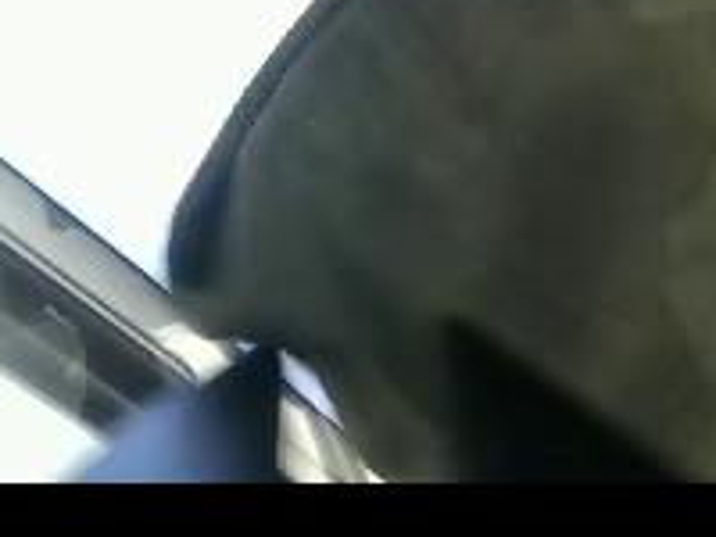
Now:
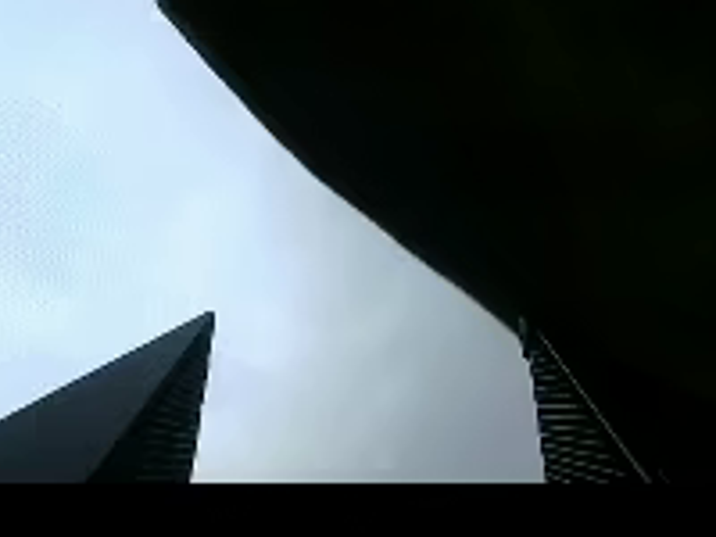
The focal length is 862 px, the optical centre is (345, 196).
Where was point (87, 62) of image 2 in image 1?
out of view
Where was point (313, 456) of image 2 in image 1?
out of view
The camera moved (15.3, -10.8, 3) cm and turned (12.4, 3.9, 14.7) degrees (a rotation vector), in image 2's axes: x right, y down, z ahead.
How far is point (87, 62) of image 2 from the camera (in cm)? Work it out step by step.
In image 1: out of view, so can't triangulate
Estimated depth ≈ 18.7 cm
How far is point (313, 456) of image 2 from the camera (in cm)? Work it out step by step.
In image 1: out of view, so can't triangulate
Estimated depth ≈ 20.6 cm
